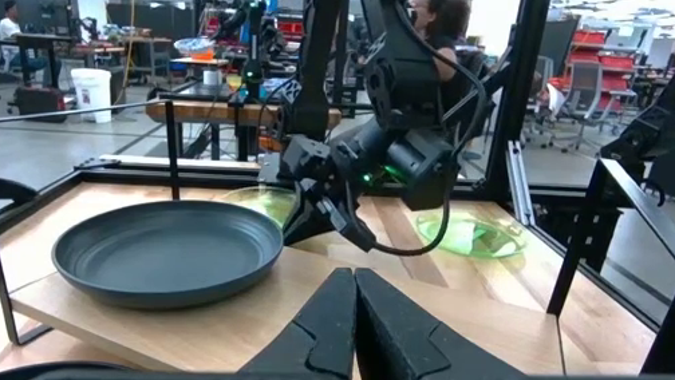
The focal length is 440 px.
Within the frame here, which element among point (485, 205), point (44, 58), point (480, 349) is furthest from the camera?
point (44, 58)

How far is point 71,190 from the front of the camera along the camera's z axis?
70.7 centimetres

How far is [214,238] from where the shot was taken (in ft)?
1.471

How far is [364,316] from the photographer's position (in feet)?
0.273

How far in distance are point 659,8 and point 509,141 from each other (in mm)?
4333

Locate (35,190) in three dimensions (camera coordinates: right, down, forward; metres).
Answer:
(-0.441, 0.001, 0.609)

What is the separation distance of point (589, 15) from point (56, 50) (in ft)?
17.148

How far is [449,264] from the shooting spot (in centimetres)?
56.6

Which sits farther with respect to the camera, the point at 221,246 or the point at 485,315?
the point at 221,246

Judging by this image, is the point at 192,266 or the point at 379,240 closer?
the point at 192,266

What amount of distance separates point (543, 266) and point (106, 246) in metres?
0.528

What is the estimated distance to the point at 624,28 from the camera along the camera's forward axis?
412.2 cm

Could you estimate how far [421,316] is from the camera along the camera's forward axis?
76 mm

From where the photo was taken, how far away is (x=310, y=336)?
6.7 centimetres

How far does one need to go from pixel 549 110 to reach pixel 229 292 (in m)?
4.757

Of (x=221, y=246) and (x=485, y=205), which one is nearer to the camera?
(x=221, y=246)

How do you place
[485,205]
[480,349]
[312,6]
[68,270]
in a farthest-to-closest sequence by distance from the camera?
[485,205]
[312,6]
[68,270]
[480,349]

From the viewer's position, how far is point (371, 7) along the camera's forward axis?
0.506 metres

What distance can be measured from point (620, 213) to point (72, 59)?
5.193 metres

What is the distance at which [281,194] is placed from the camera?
30.04 inches

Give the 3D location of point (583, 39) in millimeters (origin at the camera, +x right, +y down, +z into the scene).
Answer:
(2286, -1399, 4195)

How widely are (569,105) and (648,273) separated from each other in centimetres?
198.7

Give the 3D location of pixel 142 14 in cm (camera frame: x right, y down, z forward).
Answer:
(-196.6, -177.2, 435.1)
